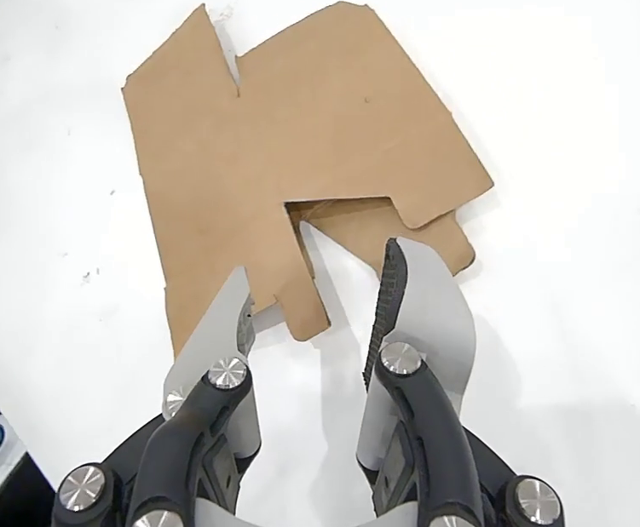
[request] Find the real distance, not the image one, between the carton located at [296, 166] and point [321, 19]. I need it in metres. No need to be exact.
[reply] around 0.10m
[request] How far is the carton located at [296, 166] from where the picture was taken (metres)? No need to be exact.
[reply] around 0.19m
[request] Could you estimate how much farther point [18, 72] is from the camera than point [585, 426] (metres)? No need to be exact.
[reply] around 0.22m
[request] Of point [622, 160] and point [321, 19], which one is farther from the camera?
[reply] point [321, 19]
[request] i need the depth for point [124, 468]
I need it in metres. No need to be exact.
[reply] around 0.08m
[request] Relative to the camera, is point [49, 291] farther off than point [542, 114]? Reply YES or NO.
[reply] YES
